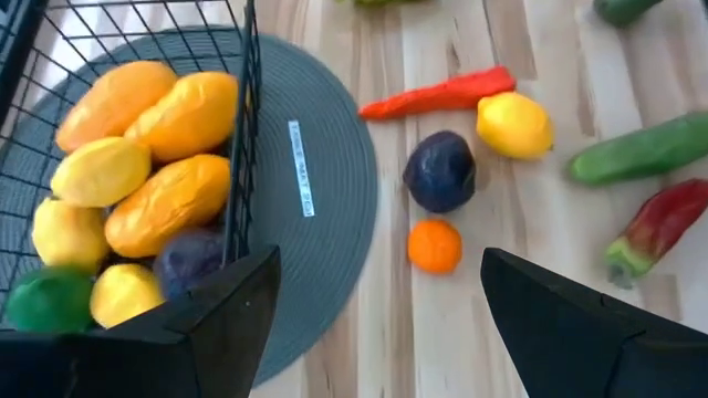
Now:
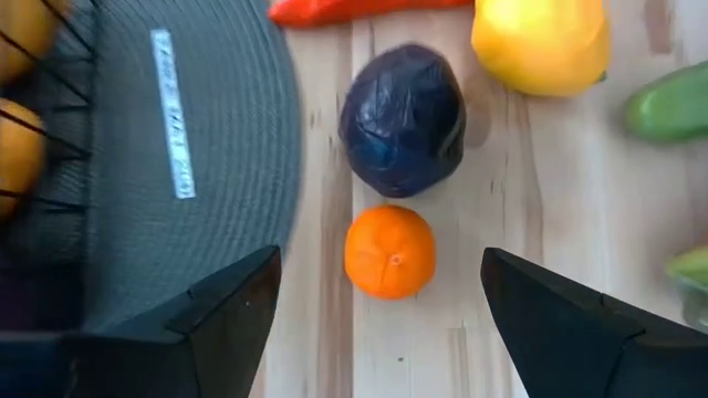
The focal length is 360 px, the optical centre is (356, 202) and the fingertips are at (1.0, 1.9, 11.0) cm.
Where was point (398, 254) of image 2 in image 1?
[441, 243]
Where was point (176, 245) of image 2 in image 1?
[303, 243]
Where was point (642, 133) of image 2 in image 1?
[578, 179]
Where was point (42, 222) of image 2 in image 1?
[224, 228]
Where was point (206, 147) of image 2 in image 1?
[321, 186]
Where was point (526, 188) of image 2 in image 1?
[514, 211]
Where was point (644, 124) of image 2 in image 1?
[578, 173]
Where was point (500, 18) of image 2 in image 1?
[492, 116]
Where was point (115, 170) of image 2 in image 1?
[267, 200]
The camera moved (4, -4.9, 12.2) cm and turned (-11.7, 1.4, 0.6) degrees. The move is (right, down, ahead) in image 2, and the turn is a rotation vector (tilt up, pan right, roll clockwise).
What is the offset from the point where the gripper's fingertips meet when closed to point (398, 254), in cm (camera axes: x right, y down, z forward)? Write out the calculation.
Match in image 1: (441, 243)
Lens distortion: small
Without the rotation = (441, 243) rotated by (11.7, -1.4, -0.6) degrees = (432, 168)
Parallax in y = 168 - 254 = -86 px
Pixels from centre = 168 - 202 = -34 px
Depth = (focal length × move down - pixels from centre × move ahead) / parallax = (360 × (-4.9) - (-34) × 12.2) / (-86) = (-1764 - (-414.8)) / (-86) = -1349.2 / (-86) = 15.7 cm
Right of the camera = (x - centre x) × depth / focal length = (398 - 356) × 15.7 / 360 = 1.8 cm
Down from the camera = (y - centre y) × depth / focal length = (254 - 202) × 15.7 / 360 = 2.3 cm
From the fingertips = (right, down, depth) - fingertips = (1.8, 2.3, 15.7) - (1.0, 1.9, 11.0) = (0.8, 0.4, 4.7) cm
Between the fingers? no
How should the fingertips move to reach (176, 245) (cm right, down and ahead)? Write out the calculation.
Match in image 1: (303, 243)
Lens distortion: small
Without the rotation = (303, 243) rotated by (11.7, -1.4, -0.6) degrees = (294, 170)
Parallax in x = 294 - 176 = 118 px
Pixels from centre = 294 - 356 = -62 px
Depth = (focal length × move right - pixels from centre × move ahead) / parallax = (360 × 4 - (-62) × 12.2) / 118 = (1440 - (-756.4)) / 118 = 2196.4 / 118 = 18.6 cm
Right of the camera = (x - centre x) × depth / focal length = (176 - 356) × 18.6 / 360 = -9.3 cm
Down from the camera = (y - centre y) × depth / focal length = (245 - 202) × 18.6 / 360 = 2.2 cm
From the fingertips = (right, down, depth) - fingertips = (-9.3, 2.2, 18.6) - (1.0, 1.9, 11.0) = (-10.3, 0.3, 7.6) cm
Between the fingers? no
